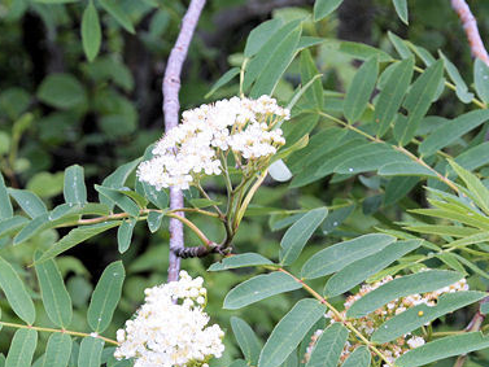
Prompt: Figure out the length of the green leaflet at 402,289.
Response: roughly 0.051 meters

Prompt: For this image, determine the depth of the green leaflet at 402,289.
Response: roughly 0.465 meters

